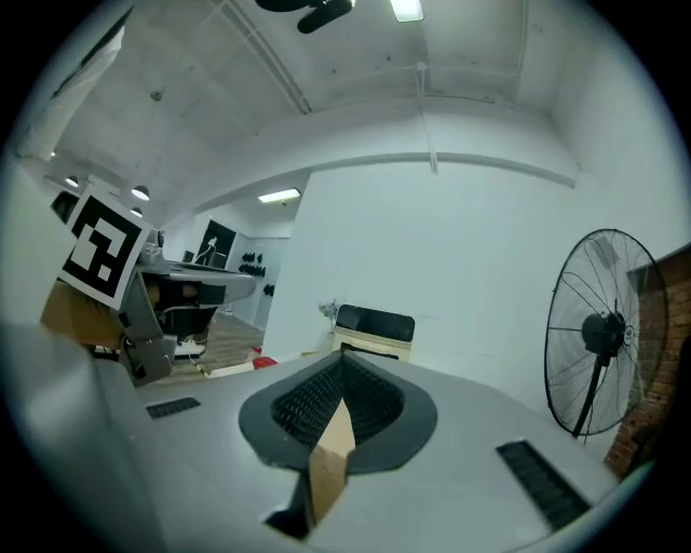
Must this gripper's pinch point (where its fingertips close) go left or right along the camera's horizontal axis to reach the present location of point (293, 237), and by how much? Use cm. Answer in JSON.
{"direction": "left", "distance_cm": 40.5}

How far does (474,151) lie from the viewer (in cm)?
81.7

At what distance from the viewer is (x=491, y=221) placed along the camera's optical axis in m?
0.739

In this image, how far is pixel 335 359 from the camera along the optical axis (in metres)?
0.102

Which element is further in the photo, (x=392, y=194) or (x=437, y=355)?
(x=392, y=194)

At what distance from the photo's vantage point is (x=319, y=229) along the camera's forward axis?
1.141 metres

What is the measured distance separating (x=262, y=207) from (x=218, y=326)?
2961 millimetres

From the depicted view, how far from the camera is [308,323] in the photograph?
97.2 centimetres

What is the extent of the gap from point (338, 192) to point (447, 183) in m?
0.781

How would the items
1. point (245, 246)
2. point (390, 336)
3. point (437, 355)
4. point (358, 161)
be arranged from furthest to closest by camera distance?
point (245, 246)
point (358, 161)
point (437, 355)
point (390, 336)

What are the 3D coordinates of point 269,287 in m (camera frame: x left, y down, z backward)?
(1.718, 0.342, -3.434)

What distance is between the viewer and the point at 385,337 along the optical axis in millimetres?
467

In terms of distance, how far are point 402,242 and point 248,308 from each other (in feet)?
13.116

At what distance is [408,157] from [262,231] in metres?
3.826

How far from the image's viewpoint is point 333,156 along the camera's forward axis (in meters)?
1.268

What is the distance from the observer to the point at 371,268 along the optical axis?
93.0 cm

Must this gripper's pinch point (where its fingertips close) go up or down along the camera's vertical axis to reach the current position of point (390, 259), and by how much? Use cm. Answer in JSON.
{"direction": "up", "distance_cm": 12.6}

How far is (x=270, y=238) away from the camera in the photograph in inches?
149.66

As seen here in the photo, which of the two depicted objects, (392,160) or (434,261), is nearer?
(434,261)

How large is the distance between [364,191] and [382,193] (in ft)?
0.452

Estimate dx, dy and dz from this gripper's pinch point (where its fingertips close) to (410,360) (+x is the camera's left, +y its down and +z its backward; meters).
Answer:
(-0.327, 0.381, -0.611)

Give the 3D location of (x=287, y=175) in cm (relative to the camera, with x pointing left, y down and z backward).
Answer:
(58.3, -97.0, -143.5)

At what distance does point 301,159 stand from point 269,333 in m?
1.626

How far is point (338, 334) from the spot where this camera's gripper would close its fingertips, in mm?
436

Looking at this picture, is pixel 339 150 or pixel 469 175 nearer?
pixel 469 175

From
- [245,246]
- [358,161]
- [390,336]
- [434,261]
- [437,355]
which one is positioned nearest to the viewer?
[390,336]

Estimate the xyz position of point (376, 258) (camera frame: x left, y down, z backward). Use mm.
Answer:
(-175, -81, -935)
